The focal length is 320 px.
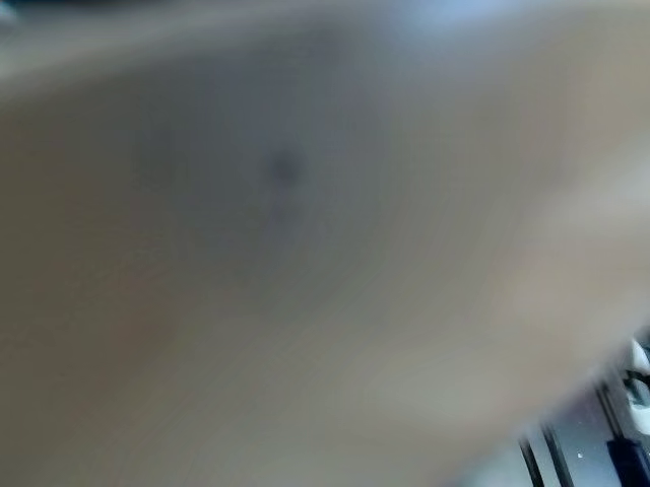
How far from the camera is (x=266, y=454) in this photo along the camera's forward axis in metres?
0.074

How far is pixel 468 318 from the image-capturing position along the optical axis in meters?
0.086

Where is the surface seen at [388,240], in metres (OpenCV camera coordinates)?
(0.019, -0.004, 0.075)

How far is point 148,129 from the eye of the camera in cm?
6.4

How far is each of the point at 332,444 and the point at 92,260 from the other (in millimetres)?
69

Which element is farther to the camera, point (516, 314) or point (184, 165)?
point (516, 314)

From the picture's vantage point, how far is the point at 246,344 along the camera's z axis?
7.0 cm

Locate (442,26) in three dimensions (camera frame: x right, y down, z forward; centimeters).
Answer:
(3.0, -5.4, 7.4)

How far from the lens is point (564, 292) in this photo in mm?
116

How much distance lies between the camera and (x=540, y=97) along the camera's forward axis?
0.266ft

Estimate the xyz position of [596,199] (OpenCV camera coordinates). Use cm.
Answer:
(9.5, -2.0, 10.5)

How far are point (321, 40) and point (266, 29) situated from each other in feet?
0.038

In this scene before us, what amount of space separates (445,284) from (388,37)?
0.193ft

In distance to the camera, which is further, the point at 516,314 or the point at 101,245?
the point at 516,314

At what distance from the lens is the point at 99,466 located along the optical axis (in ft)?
0.212

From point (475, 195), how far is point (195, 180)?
0.215 ft

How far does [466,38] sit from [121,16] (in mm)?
75

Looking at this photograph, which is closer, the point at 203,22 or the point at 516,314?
the point at 203,22

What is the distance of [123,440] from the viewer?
0.215ft

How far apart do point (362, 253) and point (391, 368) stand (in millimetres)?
31

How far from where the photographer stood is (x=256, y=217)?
0.068 meters
